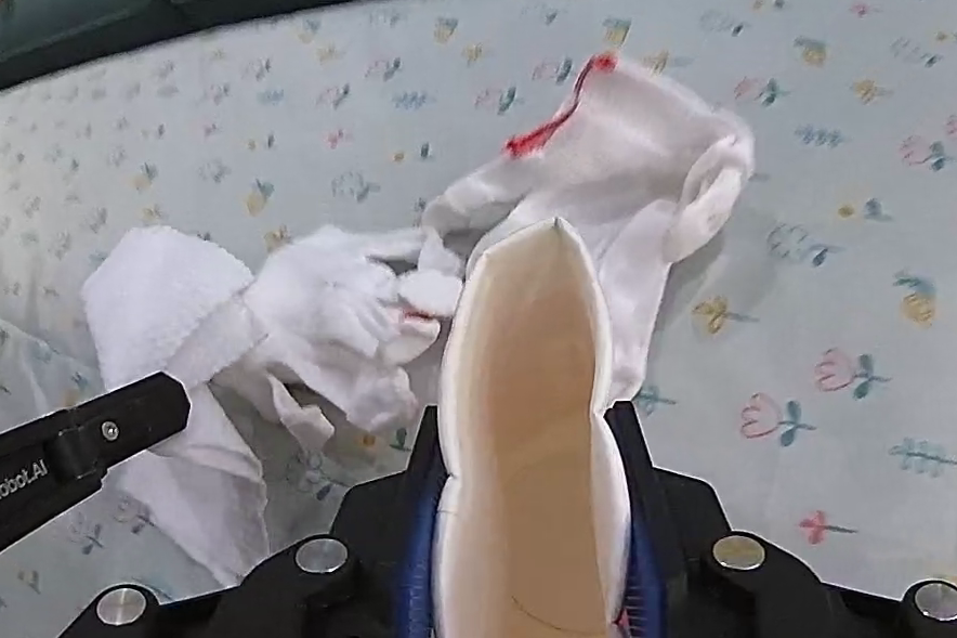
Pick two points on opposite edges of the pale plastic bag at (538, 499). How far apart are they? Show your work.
Real span ≈ 2.6 cm
Edges: (439, 506), (627, 493)
Apparent span = √((627 − 439)² + (506 − 493)²) = 188 px
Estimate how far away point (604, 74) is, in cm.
22.8
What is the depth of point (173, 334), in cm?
18.7
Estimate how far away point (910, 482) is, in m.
0.174
